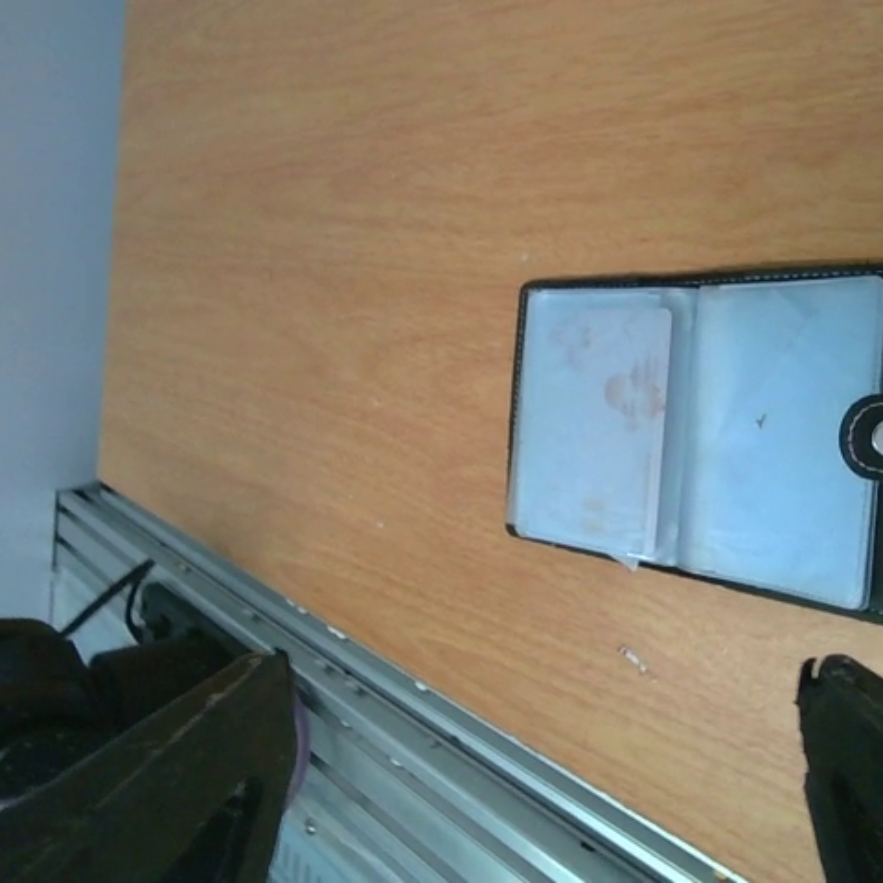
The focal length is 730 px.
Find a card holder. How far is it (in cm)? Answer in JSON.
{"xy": [733, 427], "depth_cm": 23.2}
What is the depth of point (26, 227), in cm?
59.5
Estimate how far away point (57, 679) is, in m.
0.37
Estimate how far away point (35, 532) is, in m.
0.66
